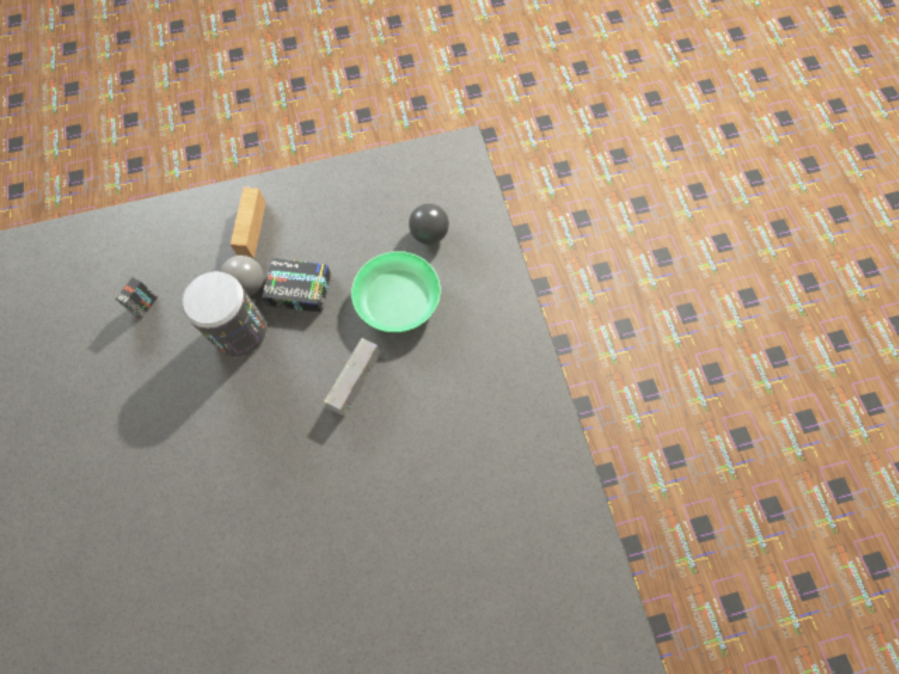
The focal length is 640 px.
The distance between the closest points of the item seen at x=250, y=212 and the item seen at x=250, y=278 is 15 mm.
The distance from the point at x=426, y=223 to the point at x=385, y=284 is 100 mm.
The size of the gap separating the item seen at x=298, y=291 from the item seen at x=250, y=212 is 38 mm.
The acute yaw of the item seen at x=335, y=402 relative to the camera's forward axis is 30 degrees.
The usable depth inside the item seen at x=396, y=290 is 23 mm.
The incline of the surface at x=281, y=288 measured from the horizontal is 0 degrees.
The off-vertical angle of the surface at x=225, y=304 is 90 degrees.
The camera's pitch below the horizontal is 68 degrees.
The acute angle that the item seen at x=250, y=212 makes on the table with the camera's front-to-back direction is 7 degrees.
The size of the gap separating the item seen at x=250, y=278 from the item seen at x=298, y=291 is 6 mm.
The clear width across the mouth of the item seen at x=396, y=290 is 116 mm.
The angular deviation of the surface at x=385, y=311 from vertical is 90 degrees.
